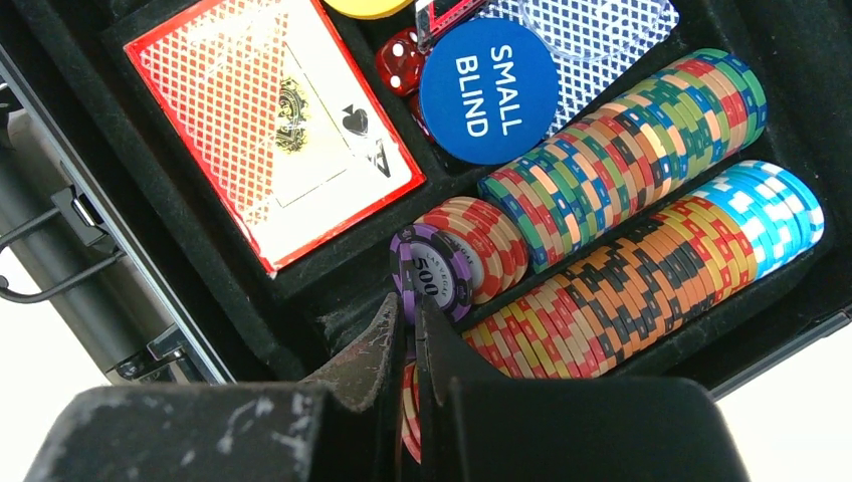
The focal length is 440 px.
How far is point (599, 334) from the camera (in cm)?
14.5
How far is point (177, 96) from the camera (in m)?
0.147
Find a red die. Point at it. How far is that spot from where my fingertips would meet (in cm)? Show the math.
Where the fingertips would meet: pixel (414, 304), depth ≈ 14.9 cm
Red die: pixel (400, 60), depth ≈ 15.0 cm
Forward = object depth − fingertip depth = 15.0 − 14.9 = 0.1 cm
Right of the fingertips ≈ -0.5 cm
Down from the fingertips ≈ -8.4 cm
Total distance = √(forward² + right² + down²) = √(0.1² + (-0.5)² + (-8.4)²) = 8.4 cm
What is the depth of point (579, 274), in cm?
15.5
